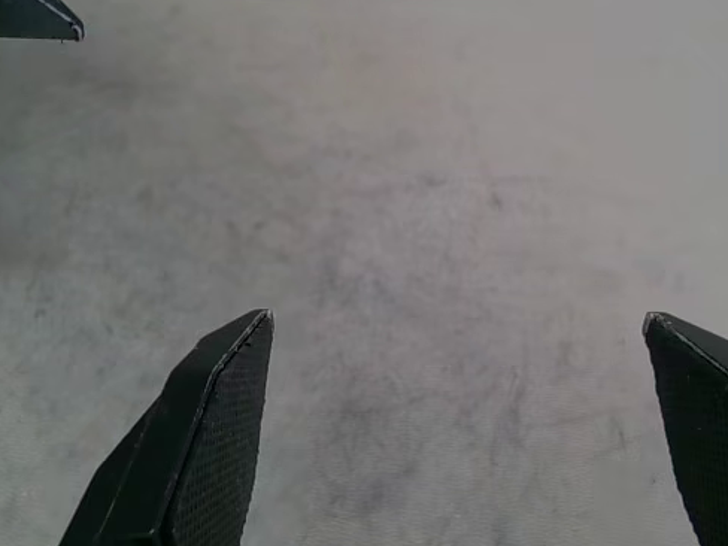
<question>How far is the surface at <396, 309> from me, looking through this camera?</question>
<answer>about 18.2 centimetres</answer>
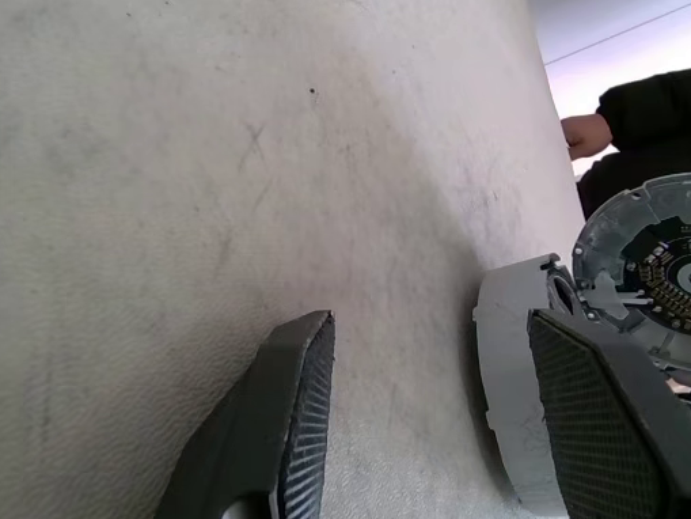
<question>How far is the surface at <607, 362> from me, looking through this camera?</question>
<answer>about 7.0 centimetres</answer>
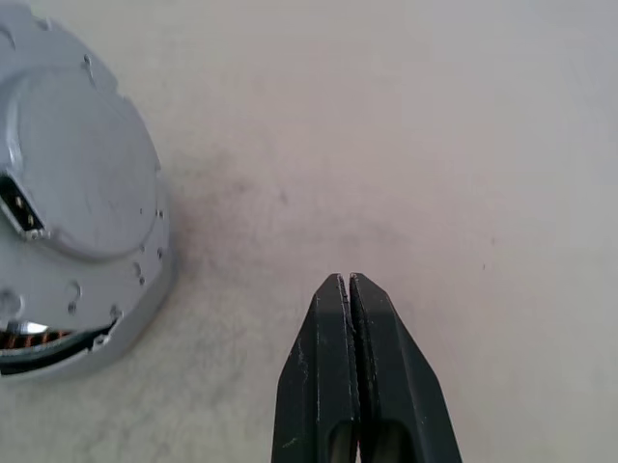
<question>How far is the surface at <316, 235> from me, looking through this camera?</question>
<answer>about 19.3 centimetres</answer>
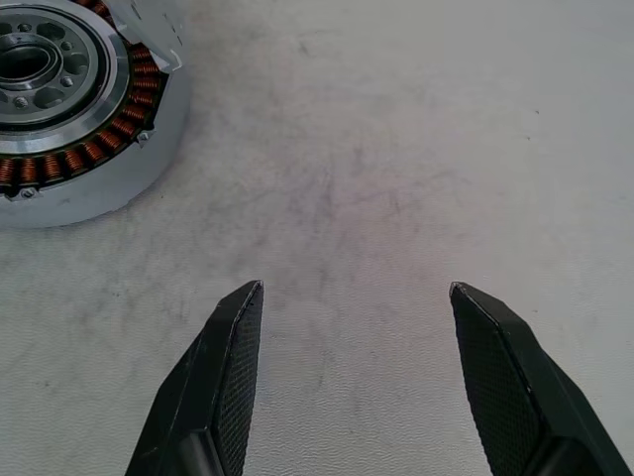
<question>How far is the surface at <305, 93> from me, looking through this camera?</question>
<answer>about 20.1 centimetres</answer>
